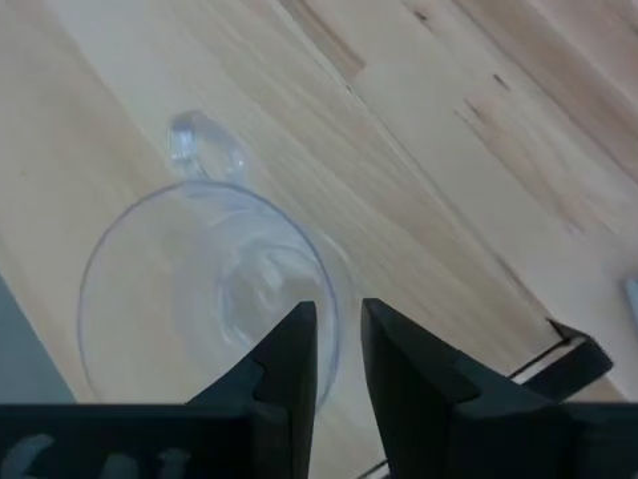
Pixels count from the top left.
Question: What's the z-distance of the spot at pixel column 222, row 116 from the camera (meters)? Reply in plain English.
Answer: It's roughly 0.197 meters from the lens.

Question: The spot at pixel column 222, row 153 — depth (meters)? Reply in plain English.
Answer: Depth: 0.197 meters.

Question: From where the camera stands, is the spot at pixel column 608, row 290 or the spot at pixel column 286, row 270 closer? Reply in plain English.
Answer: Closer: the spot at pixel column 286, row 270

